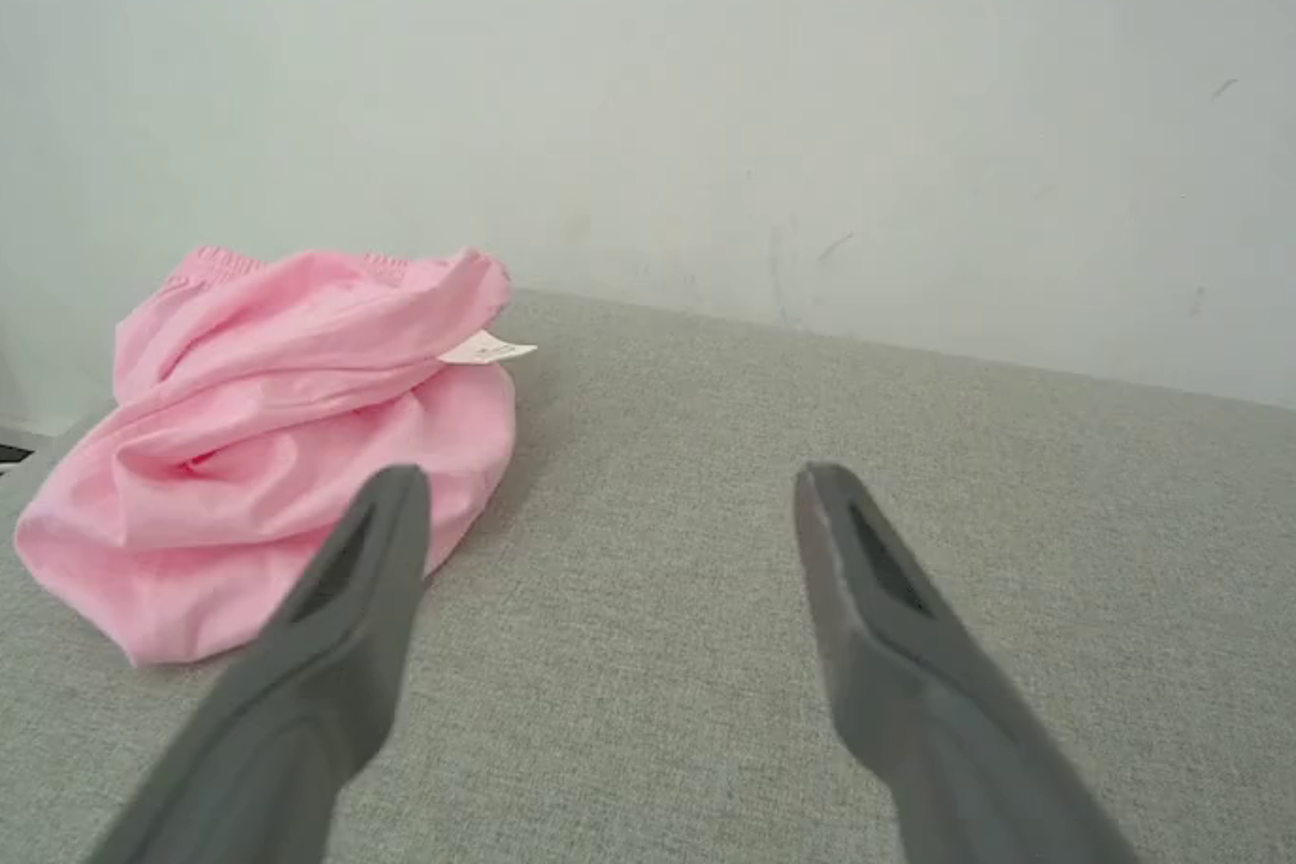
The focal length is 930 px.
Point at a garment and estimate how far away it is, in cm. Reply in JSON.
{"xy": [285, 383], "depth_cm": 30.5}
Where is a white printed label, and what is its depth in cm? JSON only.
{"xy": [487, 349], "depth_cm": 33.9}
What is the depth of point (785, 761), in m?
0.252
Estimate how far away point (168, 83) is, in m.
0.697
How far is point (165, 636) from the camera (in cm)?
26.8
